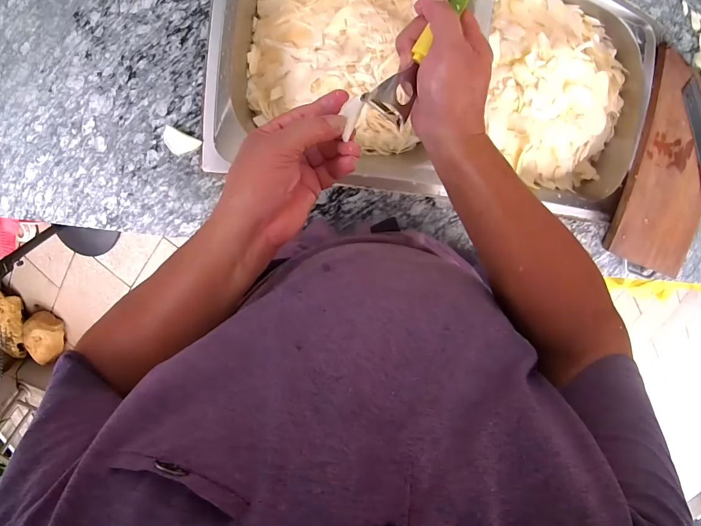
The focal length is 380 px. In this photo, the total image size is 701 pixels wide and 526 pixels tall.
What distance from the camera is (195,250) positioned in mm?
282

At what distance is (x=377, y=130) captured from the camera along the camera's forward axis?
1.820ft

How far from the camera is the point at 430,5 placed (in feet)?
0.80

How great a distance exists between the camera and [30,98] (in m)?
0.39

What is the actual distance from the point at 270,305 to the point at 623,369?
0.943 feet

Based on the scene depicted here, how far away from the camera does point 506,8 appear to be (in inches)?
18.08

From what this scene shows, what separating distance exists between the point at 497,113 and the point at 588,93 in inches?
7.49

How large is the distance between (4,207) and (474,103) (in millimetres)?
757

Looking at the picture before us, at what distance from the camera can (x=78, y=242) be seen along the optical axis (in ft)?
4.15

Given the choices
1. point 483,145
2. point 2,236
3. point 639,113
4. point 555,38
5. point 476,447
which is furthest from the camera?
point 2,236

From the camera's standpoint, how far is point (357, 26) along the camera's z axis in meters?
0.49

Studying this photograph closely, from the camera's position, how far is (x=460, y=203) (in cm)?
30.8

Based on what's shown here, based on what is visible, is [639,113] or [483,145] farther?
[639,113]

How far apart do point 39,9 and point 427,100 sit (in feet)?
1.98

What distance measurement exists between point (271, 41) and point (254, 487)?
581mm

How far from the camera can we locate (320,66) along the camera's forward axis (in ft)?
1.62

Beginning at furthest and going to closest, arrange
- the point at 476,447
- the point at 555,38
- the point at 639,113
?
the point at 639,113 > the point at 555,38 > the point at 476,447

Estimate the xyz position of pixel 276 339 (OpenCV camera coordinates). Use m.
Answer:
(-0.049, 0.052, 0.250)

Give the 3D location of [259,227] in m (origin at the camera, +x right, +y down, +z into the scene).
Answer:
(-0.070, -0.027, 0.285)

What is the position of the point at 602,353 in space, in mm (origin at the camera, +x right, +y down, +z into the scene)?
(216, 79, 262)

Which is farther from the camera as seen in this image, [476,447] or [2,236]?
[2,236]

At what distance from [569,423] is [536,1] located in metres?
0.60
